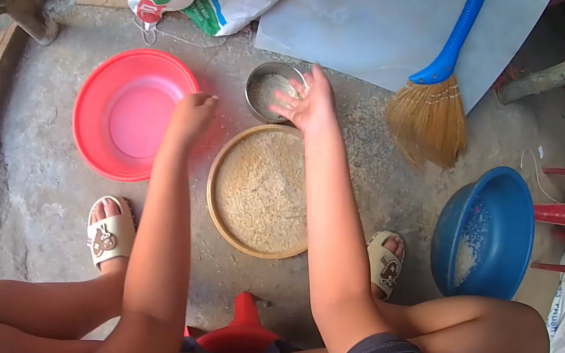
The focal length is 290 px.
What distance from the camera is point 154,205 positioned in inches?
12.44

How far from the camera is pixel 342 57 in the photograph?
59.7 centimetres

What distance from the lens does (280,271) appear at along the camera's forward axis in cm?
58.8

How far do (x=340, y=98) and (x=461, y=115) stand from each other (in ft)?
1.012

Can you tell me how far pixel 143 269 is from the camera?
281 millimetres

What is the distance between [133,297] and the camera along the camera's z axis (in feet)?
0.879

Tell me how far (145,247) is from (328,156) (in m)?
0.251

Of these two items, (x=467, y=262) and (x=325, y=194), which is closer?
(x=325, y=194)

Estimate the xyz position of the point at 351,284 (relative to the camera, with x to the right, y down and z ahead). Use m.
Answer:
(0.086, 0.128, 0.320)

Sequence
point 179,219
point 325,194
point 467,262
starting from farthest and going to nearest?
point 467,262 > point 325,194 > point 179,219

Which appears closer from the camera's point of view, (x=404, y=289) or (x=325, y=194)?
(x=325, y=194)

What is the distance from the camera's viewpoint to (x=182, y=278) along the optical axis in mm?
309

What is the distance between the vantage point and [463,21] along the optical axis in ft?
1.337

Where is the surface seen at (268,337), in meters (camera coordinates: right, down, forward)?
(-0.016, 0.279, 0.438)

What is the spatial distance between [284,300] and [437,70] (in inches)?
23.60

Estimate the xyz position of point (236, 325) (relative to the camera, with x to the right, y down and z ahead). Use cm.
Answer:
(-7.8, 27.5, 46.8)

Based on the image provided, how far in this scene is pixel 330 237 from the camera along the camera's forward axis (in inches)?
13.53

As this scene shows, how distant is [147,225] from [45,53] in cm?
61.3

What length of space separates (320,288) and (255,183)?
0.289m

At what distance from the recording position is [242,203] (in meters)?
0.570

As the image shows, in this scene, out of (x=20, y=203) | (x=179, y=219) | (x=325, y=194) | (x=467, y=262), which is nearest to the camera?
(x=179, y=219)

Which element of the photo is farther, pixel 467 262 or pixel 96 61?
pixel 467 262

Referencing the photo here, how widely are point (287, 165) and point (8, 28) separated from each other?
2.751 ft
